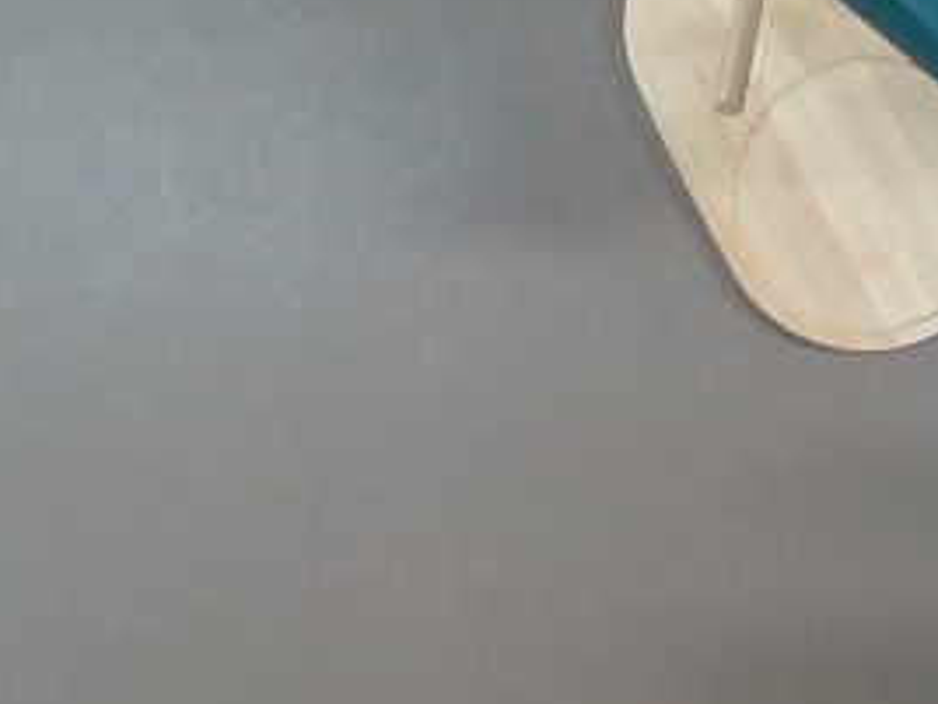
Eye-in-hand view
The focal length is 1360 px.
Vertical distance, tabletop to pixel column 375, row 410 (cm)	0.0
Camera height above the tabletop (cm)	62.3
